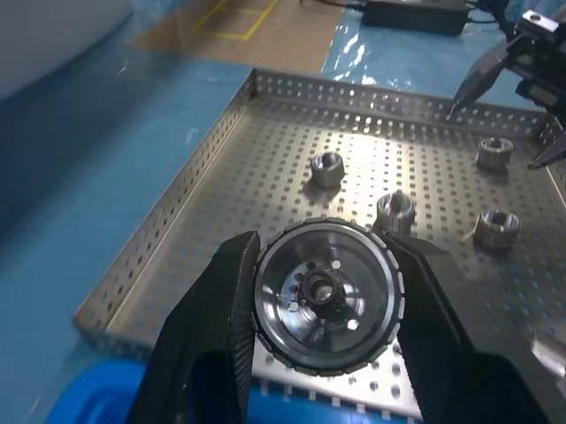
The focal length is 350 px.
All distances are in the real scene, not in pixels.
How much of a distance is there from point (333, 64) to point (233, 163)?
0.926 feet

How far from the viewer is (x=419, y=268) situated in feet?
0.247

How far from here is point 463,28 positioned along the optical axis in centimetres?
67.5

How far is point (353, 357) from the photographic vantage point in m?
0.079

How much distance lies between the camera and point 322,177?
1.193 feet

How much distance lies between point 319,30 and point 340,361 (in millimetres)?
695

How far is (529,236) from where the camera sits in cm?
32.4

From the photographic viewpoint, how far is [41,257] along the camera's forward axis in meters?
0.293

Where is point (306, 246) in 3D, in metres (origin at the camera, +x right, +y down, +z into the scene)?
(0.006, 0.008, 0.093)

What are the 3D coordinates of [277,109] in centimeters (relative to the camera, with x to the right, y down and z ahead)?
(-0.9, -13.9, 45.8)

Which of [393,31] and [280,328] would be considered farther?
[393,31]

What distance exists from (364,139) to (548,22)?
21.5cm

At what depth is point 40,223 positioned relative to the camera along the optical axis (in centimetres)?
31.9

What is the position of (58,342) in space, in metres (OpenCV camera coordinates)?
(-0.160, 0.090, 0.242)

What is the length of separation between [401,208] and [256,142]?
0.600ft

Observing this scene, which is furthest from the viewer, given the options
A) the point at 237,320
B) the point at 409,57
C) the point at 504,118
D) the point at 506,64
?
the point at 409,57

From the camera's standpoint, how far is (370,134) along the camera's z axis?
0.434 meters

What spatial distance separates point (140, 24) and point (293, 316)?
2.489ft

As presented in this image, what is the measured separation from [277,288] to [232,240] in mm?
18

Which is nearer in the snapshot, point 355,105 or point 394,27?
point 355,105

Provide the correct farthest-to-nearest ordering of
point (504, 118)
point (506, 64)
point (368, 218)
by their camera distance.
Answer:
1. point (504, 118)
2. point (368, 218)
3. point (506, 64)

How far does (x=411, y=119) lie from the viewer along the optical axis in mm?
450

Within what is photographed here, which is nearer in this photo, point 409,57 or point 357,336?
point 357,336
